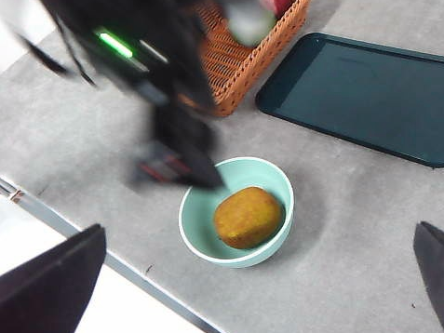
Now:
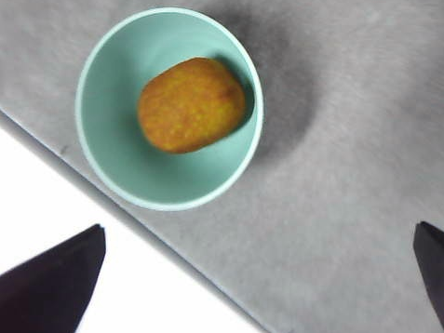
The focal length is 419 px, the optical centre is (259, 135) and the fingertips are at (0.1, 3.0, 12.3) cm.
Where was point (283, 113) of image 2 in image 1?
[304, 225]
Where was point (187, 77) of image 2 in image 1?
[248, 193]
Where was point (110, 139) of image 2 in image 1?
[193, 234]
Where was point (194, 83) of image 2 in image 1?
[251, 195]
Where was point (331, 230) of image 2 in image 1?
[345, 297]
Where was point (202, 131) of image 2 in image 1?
[255, 222]
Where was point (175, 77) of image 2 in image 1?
[240, 194]
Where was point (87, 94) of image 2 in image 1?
[186, 206]
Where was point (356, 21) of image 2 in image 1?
[342, 173]
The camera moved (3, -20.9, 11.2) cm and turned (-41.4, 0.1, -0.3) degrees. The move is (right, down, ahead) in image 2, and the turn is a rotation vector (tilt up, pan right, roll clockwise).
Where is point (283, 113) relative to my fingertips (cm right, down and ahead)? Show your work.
Same point in image 1: (304, 225)
Lens distortion: small
With the camera's turn undone = (304, 225) rotated by (41.4, -0.1, 0.3) degrees = (309, -100)
Shift in y = -100 - 113 = -213 px
Pixels from centre = -100 - 135 = -235 px
Depth = (focal length * move down - pixels from centre * move ahead) / shift = (419 * (-20.9) - (-235) * 11.2) / (-213) = (-8757.1 - (-2632)) / (-213) = -6125.1 / (-213) = 28.8 cm
Right of the camera = (x - centre x) * depth / focal length = (283 - 259) * 28.8 / 419 = 1.6 cm
Down from the camera = (y - centre y) * depth / focal length = (113 - 135) * 28.8 / 419 = -1.5 cm
Offset = (right, down, depth) - fingertips = (1.6, -1.5, 28.8) - (0.1, 3.0, 12.3) = (1.5, -4.5, 16.5) cm
Would closing now pinch that exact spot? no
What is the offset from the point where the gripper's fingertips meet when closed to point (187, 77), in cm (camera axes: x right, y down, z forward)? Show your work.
Same point in image 1: (248, 193)
Lens distortion: small
With the camera's turn undone = (248, 193) rotated by (41.4, -0.1, 0.3) degrees = (246, -143)
Shift in y = -143 - 77 = -220 px
Pixels from centre = -143 - 135 = -278 px
Depth = (focal length * move down - pixels from centre * move ahead) / shift = (419 * (-20.9) - (-278) * 11.2) / (-220) = (-8757.1 - (-3113.6)) / (-220) = -5643.5 / (-220) = 25.7 cm
Right of the camera = (x - centre x) * depth / focal length = (187 - 259) * 25.7 / 419 = -4.4 cm
Down from the camera = (y - centre y) * depth / focal length = (77 - 135) * 25.7 / 419 = -3.6 cm
Offset = (right, down, depth) - fingertips = (-4.4, -3.6, 25.7) - (0.1, 3.0, 12.3) = (-4.5, -6.6, 13.4) cm
Would closing now pinch that exact spot? no
